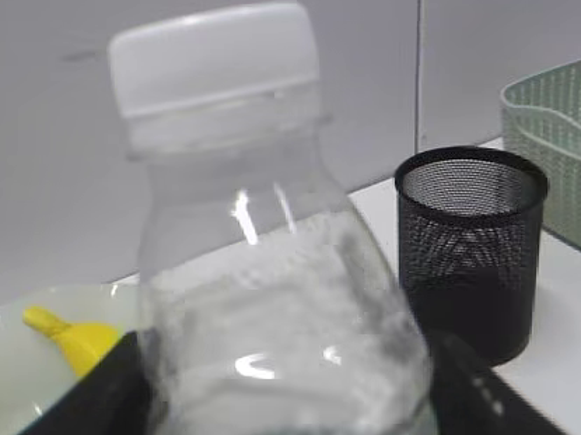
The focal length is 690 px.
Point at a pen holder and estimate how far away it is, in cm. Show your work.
Pixel: (471, 244)
Opposite edges: (399, 246), (538, 262)
Span in pixels = √((538 - 399)² + (262 - 246)²) = 140 px
Real span ≈ 7.3 cm
Distance = focal length × real span / span in pixels = 690 × 7.3 / 140 = 36.0 cm
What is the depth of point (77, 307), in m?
0.39
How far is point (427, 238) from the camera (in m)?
0.36
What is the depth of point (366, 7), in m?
0.51
